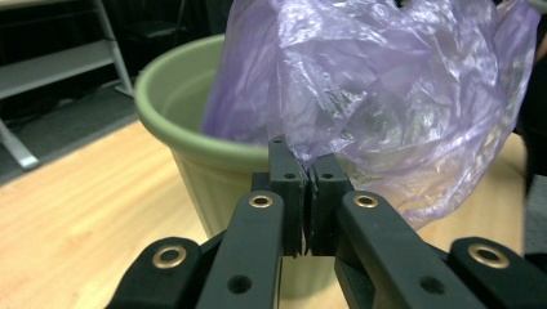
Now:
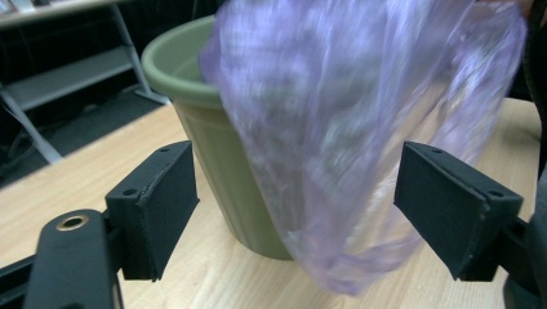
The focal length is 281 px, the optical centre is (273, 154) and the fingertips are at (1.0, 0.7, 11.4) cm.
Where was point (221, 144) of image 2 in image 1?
[220, 192]
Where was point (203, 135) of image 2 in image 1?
[200, 180]
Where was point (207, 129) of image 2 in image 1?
[206, 177]
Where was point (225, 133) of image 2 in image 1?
[226, 185]
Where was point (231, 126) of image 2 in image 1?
[237, 182]
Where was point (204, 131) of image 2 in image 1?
[202, 178]
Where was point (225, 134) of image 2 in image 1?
[226, 186]
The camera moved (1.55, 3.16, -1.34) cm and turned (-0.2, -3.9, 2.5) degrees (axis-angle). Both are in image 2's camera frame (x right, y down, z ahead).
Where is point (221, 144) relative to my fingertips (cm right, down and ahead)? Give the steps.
Match in image 1: (220, 192)
Lens distortion: small
Without the rotation = (220, 192) rotated by (0.2, 3.9, -2.5) degrees = (241, 192)
Disparity in y = 192 - 144 = 48 px
Pixels from centre = 192 - 154 = 38 px
Depth = (focal length · move down - pixels from centre · move ahead) / disparity = (281 · 3.16 - 38 · (-1.34)) / 48 = (887.96 - (-50.92)) / 48 = 938.88 / 48 = 19.6 cm
Right of the camera = (x - centre x) · depth / focal length = (221 - 273) · 19.6 / 281 = -3.6 cm
Down from the camera = (y - centre y) · depth / focal length = (144 - 154) · 19.6 / 281 = -0.7 cm
From the fingertips = (right, down, depth) - fingertips = (-3.6, -0.7, 19.6) - (1.0, 0.7, 11.4) = (-4.6, -1.4, 8.2) cm
Is that point where the fingertips would close? no
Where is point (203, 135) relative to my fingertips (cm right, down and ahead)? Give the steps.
Match in image 1: (200, 180)
Lens distortion: small
Without the rotation = (200, 180) rotated by (0.2, 3.9, -2.5) degrees = (221, 181)
Disparity in y = 181 - 135 = 46 px
Pixels from centre = 181 - 154 = 27 px
Depth = (focal length · move down - pixels from centre · move ahead) / disparity = (281 · 3.16 - 27 · (-1.34)) / 46 = (887.96 - (-36.18)) / 46 = 924.14 / 46 = 20.1 cm
Right of the camera = (x - centre x) · depth / focal length = (203 - 273) · 20.1 / 281 = -5.0 cm
Down from the camera = (y - centre y) · depth / focal length = (135 - 154) · 20.1 / 281 = -1.4 cm
From the fingertips = (right, down, depth) - fingertips = (-5.0, -1.4, 20.1) - (1.0, 0.7, 11.4) = (-6.0, -2.1, 8.7) cm
Is that point where the fingertips would close? no
